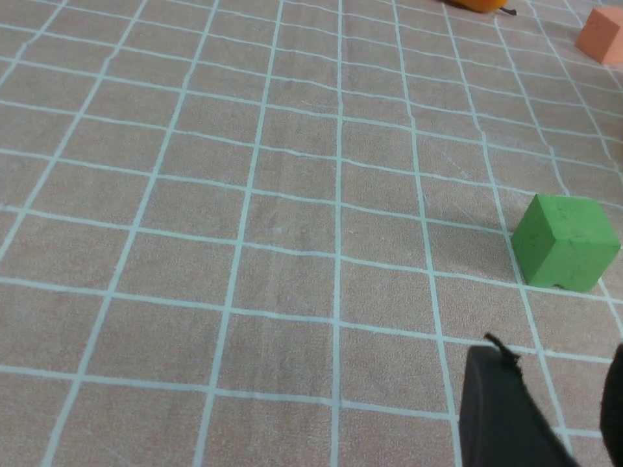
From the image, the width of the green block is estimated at six centimetres.
